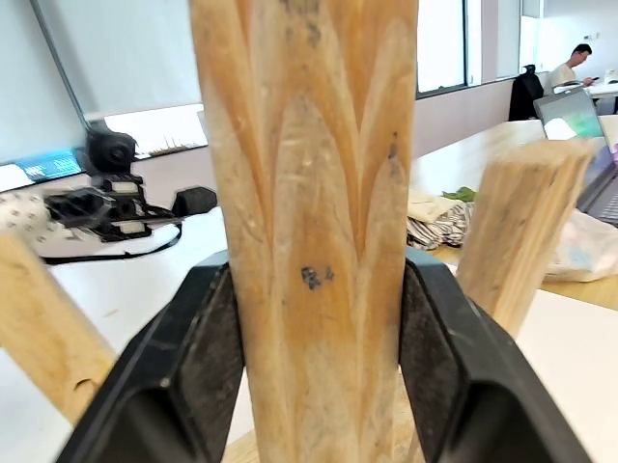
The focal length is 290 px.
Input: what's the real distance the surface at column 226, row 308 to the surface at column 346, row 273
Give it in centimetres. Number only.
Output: 3
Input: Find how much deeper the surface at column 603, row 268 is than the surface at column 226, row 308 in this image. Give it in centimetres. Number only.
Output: 32
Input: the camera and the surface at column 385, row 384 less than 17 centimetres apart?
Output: Yes.
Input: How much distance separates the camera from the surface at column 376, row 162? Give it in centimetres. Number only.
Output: 6
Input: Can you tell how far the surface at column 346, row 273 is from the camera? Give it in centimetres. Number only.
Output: 7
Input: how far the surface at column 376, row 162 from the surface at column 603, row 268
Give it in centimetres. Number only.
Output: 50
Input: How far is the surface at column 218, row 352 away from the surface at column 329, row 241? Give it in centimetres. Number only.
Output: 3
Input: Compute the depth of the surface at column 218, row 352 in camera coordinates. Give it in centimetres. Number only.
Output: 6
